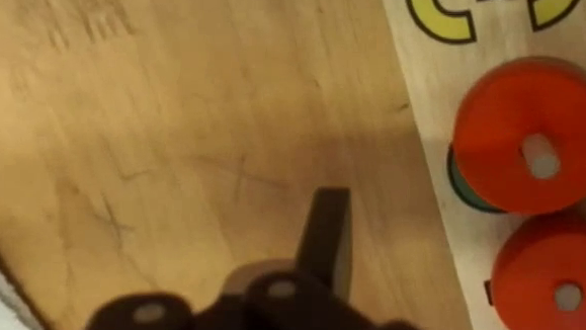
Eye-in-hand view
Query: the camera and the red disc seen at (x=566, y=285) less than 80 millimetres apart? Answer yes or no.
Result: no
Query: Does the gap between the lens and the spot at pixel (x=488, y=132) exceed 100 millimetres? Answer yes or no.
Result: yes
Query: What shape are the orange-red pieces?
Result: Round, like discs
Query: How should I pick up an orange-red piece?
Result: Grip it by its peg
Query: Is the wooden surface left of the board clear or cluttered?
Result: It is clear, with only some marks and scratches on it.
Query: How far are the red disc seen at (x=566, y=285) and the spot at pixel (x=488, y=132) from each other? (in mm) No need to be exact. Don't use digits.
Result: forty-four millimetres
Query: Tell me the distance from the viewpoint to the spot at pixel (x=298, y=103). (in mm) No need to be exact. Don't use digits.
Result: one hundred ninety-three millimetres
